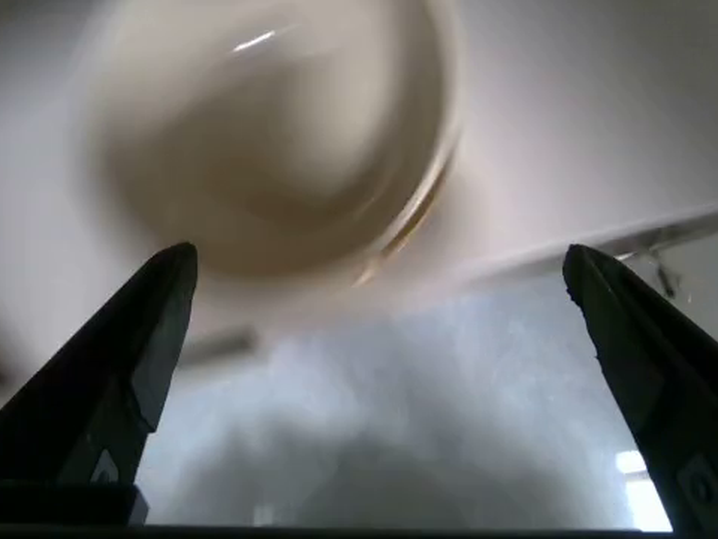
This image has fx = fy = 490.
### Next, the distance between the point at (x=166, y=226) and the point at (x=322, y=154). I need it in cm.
Straight line: 10.1 cm.

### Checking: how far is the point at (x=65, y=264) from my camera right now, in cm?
Roughly 29.4 cm.

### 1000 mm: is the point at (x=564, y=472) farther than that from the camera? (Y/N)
N.

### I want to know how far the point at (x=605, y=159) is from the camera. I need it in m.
The point at (x=605, y=159) sits about 0.220 m away.

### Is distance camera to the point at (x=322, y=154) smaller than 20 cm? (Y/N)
N.

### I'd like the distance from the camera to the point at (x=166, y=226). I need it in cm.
Its depth is about 28.1 cm.

